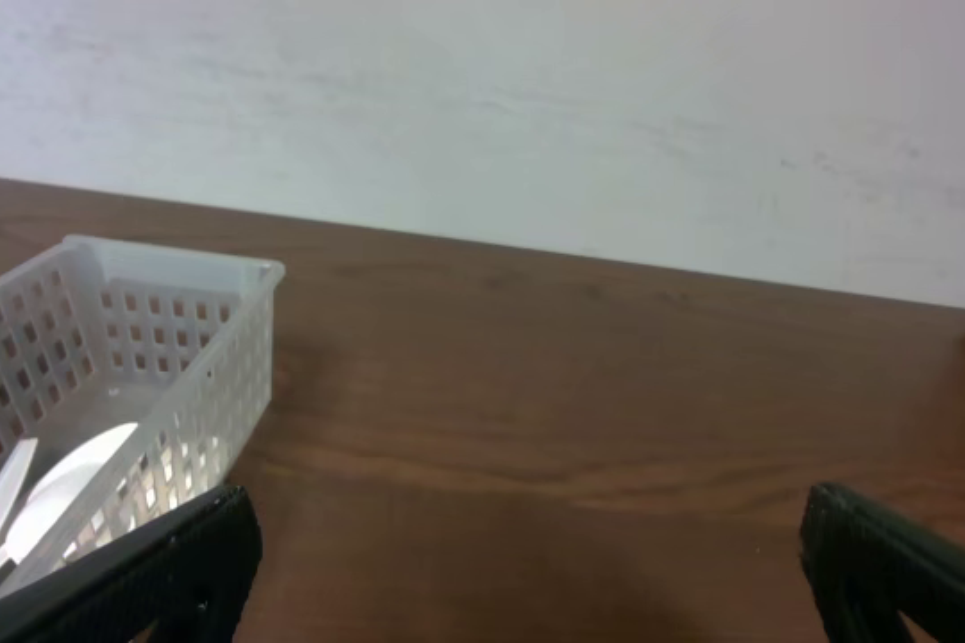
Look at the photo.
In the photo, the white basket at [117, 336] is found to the left of the gripper.
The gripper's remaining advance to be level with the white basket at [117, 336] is 23.2 cm.
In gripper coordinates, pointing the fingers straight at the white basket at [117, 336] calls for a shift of 23.9 cm left and 8.0 cm down.
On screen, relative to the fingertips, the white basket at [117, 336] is higher.
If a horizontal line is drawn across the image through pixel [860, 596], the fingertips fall above it.
